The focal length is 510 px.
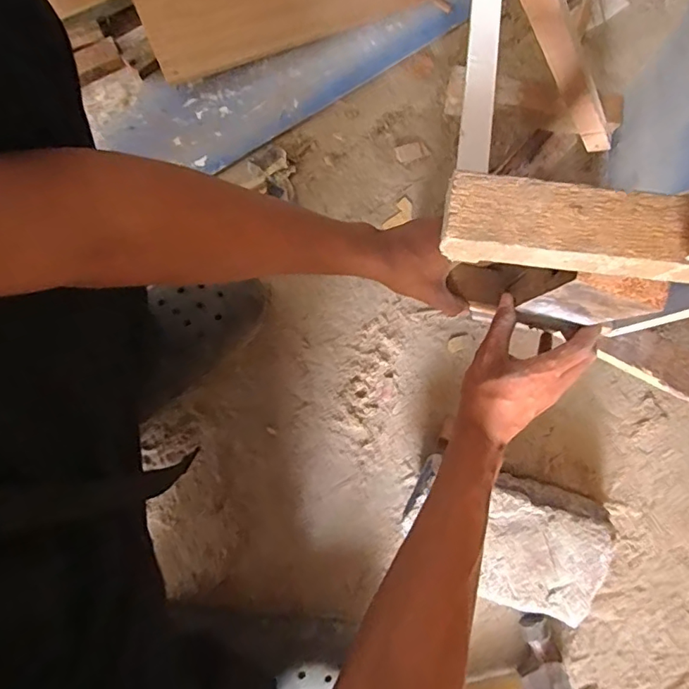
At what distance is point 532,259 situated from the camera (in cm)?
28.8

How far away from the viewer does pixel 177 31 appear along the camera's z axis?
614 mm

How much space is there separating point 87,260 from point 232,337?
0.30 m

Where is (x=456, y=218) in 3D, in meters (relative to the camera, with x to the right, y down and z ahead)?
(0.062, -0.070, 0.270)

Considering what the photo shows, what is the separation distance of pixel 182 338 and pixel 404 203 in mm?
300

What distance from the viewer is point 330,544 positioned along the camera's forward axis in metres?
0.60

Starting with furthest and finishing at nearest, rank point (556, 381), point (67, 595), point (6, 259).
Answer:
point (556, 381), point (67, 595), point (6, 259)

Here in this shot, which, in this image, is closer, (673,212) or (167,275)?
(673,212)

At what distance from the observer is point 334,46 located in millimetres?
631

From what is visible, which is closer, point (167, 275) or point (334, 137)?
point (167, 275)

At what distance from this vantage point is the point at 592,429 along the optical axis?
58.3 cm

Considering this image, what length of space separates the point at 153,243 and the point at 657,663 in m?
0.66

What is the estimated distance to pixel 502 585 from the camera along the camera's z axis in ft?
1.70

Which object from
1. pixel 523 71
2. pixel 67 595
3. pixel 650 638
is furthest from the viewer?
pixel 523 71

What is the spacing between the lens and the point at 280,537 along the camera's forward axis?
0.61 m

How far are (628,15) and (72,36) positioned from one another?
707mm

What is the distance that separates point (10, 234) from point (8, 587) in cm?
21.7

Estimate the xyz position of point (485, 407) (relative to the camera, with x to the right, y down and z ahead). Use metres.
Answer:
(0.122, 0.052, 0.431)

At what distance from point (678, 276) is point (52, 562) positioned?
16.75 inches

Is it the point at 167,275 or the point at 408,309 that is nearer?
the point at 167,275

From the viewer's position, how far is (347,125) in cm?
63.5

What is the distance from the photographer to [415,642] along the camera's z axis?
0.33 m

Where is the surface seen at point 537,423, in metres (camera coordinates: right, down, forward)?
(0.232, 0.092, 0.597)
